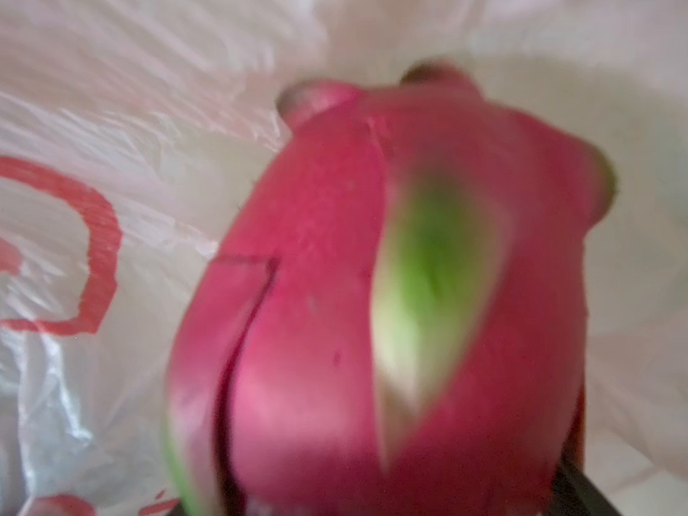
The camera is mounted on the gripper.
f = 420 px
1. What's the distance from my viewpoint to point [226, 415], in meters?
I'd estimate 0.069 meters.
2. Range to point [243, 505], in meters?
Its depth is about 0.071 meters.
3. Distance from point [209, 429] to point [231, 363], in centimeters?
About 1.0 centimeters.
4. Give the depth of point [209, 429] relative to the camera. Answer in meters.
Looks like 0.069 meters.
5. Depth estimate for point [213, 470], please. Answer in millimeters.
The camera is 69 millimeters from point [213, 470].
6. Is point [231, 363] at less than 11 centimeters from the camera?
Yes
